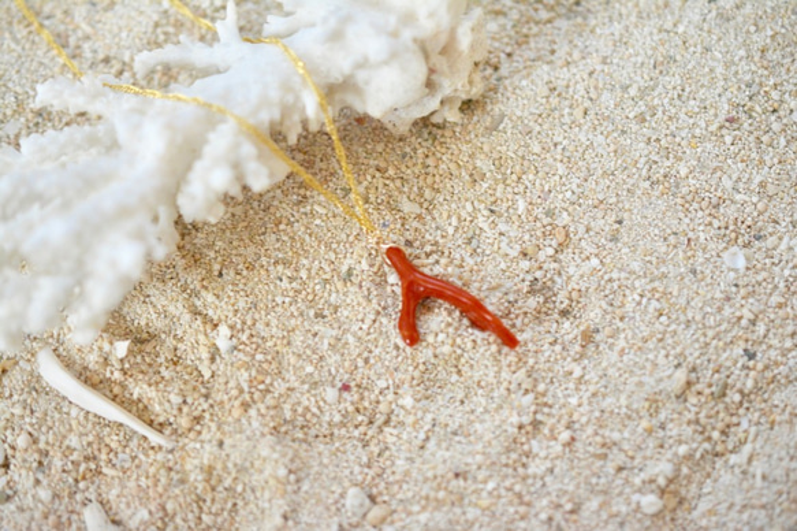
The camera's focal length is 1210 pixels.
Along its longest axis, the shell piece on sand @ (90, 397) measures 28 millimeters.
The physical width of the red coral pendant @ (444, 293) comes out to 13 millimeters.
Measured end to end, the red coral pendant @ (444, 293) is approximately 28 millimeters.
